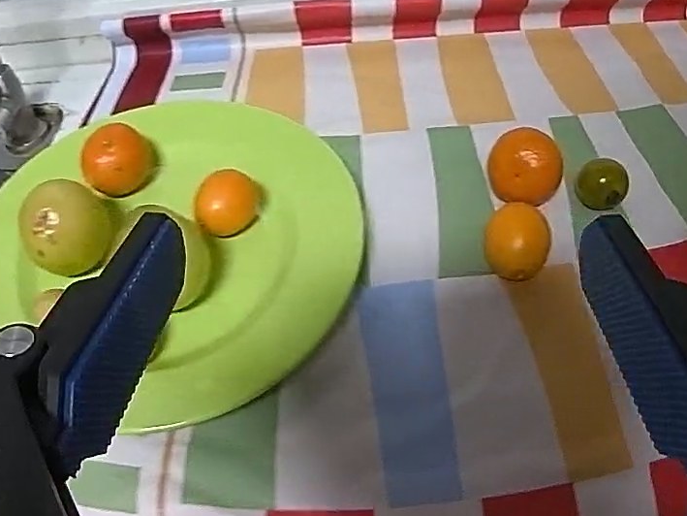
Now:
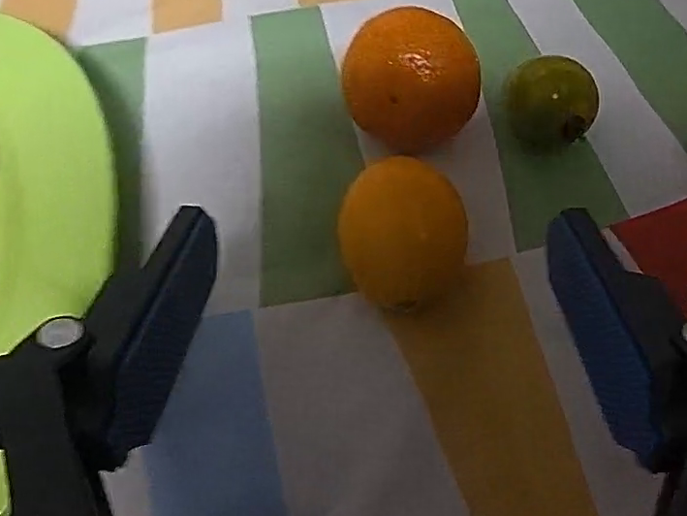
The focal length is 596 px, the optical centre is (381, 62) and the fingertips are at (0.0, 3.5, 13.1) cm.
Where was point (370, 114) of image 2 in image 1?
[502, 183]
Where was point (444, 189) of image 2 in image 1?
[541, 217]
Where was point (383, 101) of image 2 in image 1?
[510, 176]
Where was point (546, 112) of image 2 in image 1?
[598, 189]
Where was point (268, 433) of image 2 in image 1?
[439, 338]
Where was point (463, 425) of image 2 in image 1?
[542, 339]
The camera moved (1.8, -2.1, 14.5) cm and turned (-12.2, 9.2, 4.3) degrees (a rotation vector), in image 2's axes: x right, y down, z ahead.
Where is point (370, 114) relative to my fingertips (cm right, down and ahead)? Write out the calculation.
Match in image 1: (502, 183)
Lens distortion: small
With the camera's turn undone = (502, 183) rotated by (12.2, -9.2, -4.3) degrees = (407, 48)
Parallax in y = 48 - 114 = -66 px
Pixels from centre = 48 - 62 = -14 px
Depth = (focal length · move down - pixels from centre · move ahead) / parallax = (596 · (-2.1) - (-14) · 14.5) / (-66) = (-1251.6 - (-203)) / (-66) = -1048.6 / (-66) = 15.9 cm
Right of the camera = (x - centre x) · depth / focal length = (370 - 381) · 15.9 / 596 = -0.3 cm
Down from the camera = (y - centre y) · depth / focal length = (114 - 62) · 15.9 / 596 = 1.4 cm
Offset = (right, down, depth) - fingertips = (-0.3, 1.4, 15.9) - (0.0, 3.5, 13.1) = (-0.3, -2.1, 2.8) cm
Between the fingers? no
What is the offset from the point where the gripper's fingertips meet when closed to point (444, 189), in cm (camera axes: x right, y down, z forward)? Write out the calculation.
Match in image 1: (541, 217)
Lens distortion: too large to triangulate
Depth by eye ≈ 14.0 cm
Right of the camera = (x - centre x) · depth / focal length = (444 - 381) · 14.0 / 596 = 1.5 cm
Down from the camera = (y - centre y) · depth / focal length = (189 - 62) · 14.0 / 596 = 3.0 cm
Offset = (right, down, depth) - fingertips = (1.5, 3.0, 14.0) - (0.0, 3.5, 13.1) = (1.5, -0.5, 0.9) cm
Between the fingers? maybe
